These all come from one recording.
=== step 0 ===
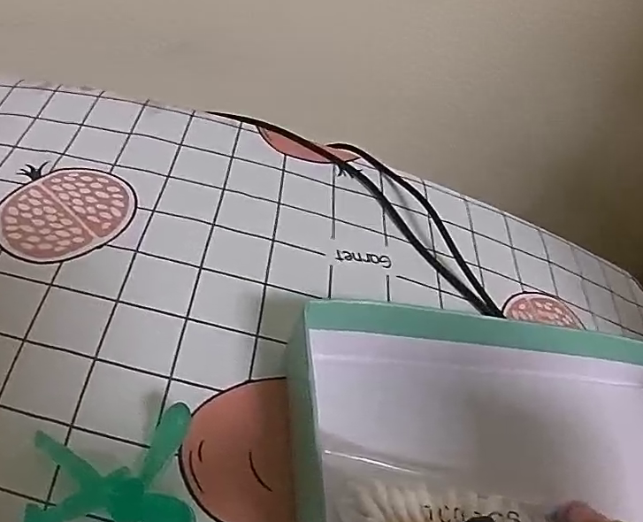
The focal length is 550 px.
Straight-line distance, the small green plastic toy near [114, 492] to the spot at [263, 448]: 56 mm.
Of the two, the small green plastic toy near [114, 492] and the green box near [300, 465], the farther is the green box.
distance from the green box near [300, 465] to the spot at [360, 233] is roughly 141 mm
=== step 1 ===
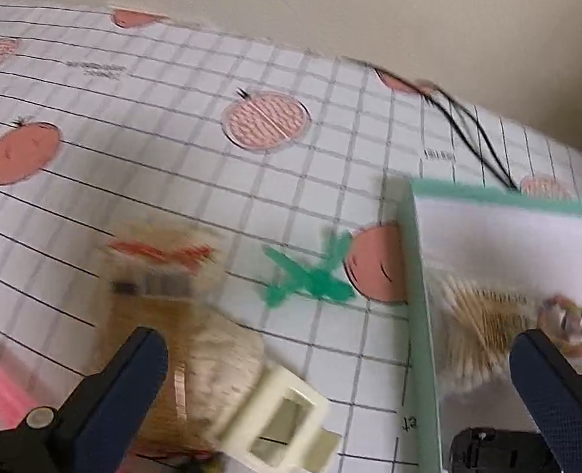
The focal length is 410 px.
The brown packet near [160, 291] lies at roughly 161 mm from the camera.
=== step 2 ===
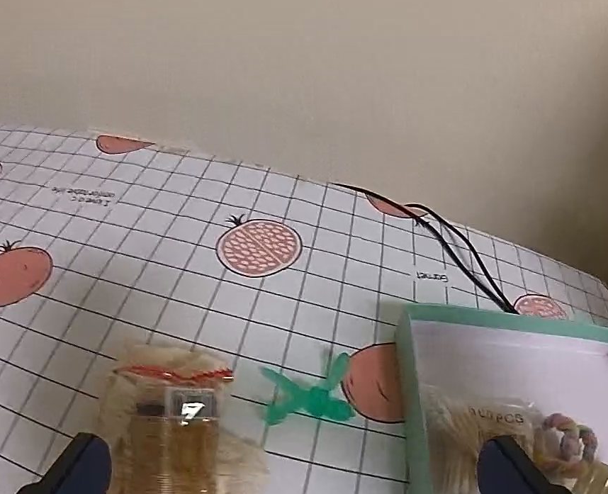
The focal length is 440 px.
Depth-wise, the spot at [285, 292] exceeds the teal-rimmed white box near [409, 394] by 65 mm.
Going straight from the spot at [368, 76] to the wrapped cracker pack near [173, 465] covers 393 mm.
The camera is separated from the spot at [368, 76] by 422 mm.
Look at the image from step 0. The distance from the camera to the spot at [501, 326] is 223 mm.
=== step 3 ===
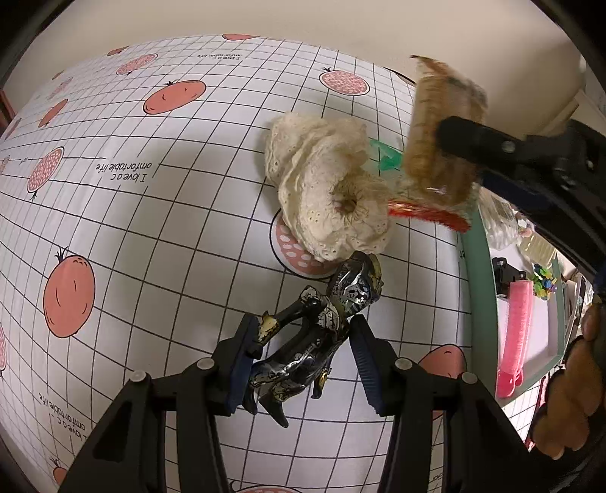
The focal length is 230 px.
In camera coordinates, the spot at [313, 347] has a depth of 100 mm.
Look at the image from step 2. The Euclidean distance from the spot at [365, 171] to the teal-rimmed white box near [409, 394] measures 298 mm.
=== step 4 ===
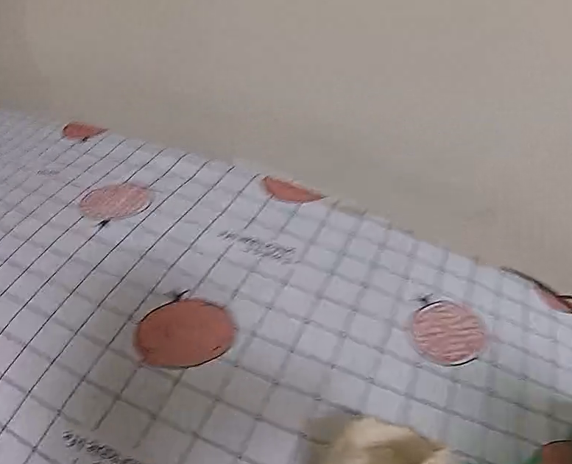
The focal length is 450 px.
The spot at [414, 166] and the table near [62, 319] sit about 369 mm from each other.
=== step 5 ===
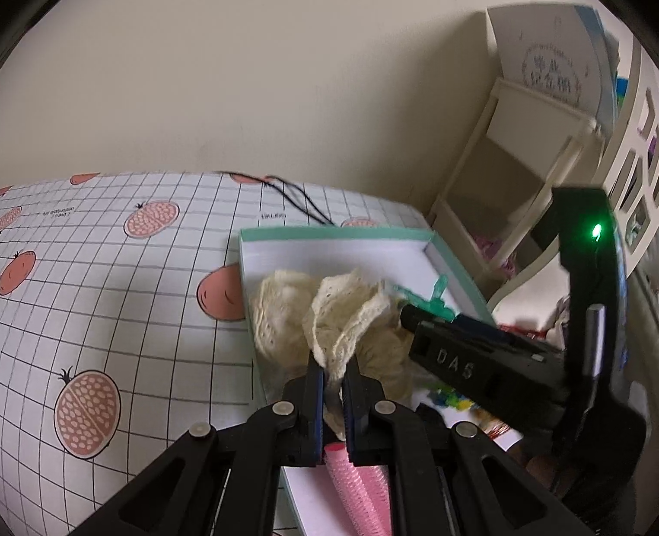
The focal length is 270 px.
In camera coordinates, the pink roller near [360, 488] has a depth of 97 mm.
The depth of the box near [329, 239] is 267 mm.
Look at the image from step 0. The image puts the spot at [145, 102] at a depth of 309 mm.
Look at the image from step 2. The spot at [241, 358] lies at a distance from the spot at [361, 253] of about 143 mm.
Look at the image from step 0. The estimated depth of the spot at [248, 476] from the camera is 171 mm.
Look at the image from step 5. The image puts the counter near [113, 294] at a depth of 172 mm.
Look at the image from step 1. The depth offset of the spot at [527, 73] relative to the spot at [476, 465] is 214 mm.
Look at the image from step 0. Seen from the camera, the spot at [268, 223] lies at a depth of 264 mm.
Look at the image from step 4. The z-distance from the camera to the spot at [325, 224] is 417 mm.
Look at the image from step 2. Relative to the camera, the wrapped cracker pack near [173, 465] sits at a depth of 159 mm.
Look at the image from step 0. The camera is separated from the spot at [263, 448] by 181 mm.
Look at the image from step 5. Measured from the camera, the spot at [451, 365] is 97 mm away.
